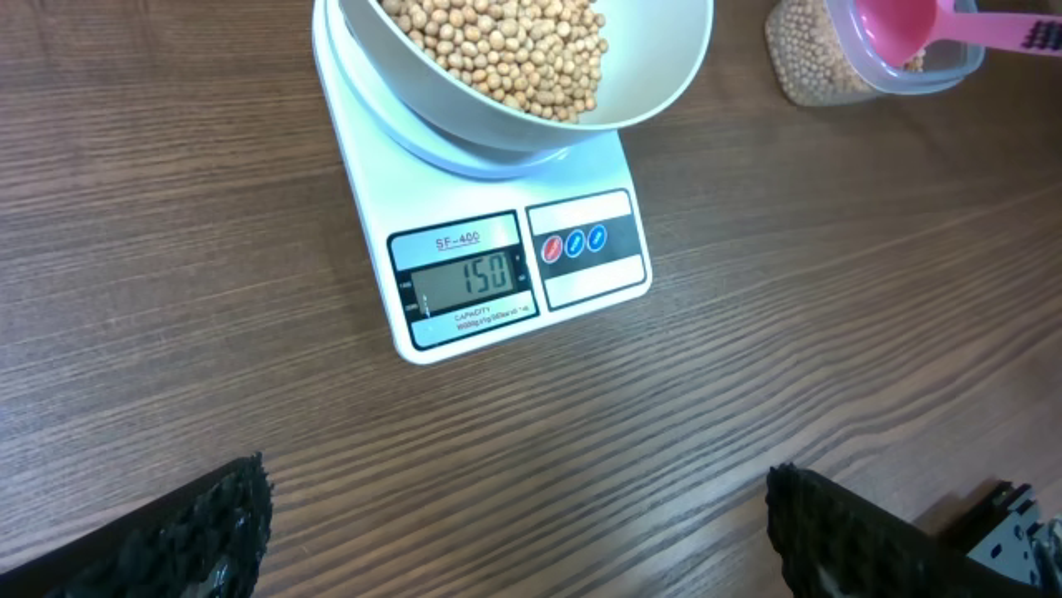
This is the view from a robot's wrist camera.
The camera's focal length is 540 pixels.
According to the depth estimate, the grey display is 26.2 centimetres from the camera.
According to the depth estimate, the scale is 27.0 centimetres from the camera.
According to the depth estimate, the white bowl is 25.8 centimetres from the camera.
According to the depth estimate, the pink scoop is 32.9 centimetres from the camera.
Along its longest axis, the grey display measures 4.9 centimetres.
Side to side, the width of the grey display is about 2.1 centimetres.
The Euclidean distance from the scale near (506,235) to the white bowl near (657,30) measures 12.2 centimetres.
